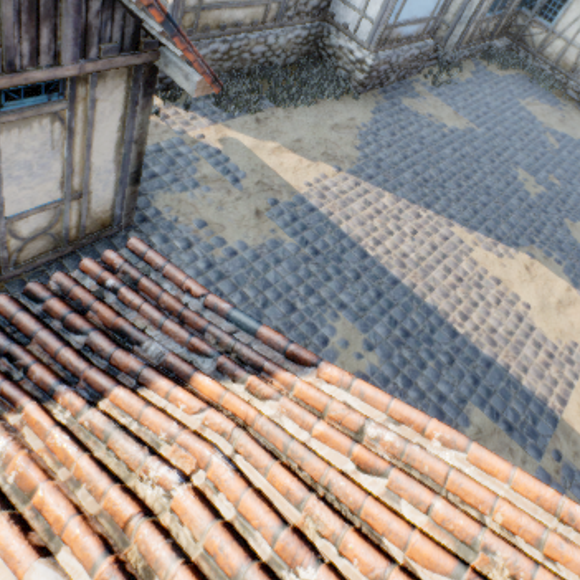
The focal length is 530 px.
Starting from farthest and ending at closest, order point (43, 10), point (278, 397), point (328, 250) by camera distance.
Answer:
point (328, 250), point (43, 10), point (278, 397)

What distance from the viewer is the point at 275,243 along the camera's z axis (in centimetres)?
875

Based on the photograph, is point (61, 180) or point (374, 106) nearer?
point (61, 180)

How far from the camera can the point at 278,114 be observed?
11.2m

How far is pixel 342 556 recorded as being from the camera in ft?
7.29

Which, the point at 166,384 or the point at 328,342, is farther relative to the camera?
the point at 328,342

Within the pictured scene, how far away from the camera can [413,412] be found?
274 centimetres

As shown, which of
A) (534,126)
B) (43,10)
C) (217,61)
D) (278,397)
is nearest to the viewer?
(278,397)

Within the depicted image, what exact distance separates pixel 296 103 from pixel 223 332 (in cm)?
941

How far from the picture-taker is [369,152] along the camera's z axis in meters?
11.4

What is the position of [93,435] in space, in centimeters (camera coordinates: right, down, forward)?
(-91, 66, 261)

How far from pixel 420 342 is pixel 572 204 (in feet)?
24.3

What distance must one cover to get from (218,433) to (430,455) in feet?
3.31

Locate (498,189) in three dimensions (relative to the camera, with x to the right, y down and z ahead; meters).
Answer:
(4.97, -2.44, 12.18)

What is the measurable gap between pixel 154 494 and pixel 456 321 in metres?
7.42

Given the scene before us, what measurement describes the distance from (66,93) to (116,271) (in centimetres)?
284

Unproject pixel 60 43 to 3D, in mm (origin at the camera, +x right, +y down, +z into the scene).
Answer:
(-2058, -2232, 4645)

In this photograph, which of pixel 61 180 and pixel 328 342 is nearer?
pixel 61 180

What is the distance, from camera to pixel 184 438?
257cm

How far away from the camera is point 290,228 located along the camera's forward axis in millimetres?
9084

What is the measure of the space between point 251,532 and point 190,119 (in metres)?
9.10

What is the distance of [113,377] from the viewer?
2863mm

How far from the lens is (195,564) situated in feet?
7.17
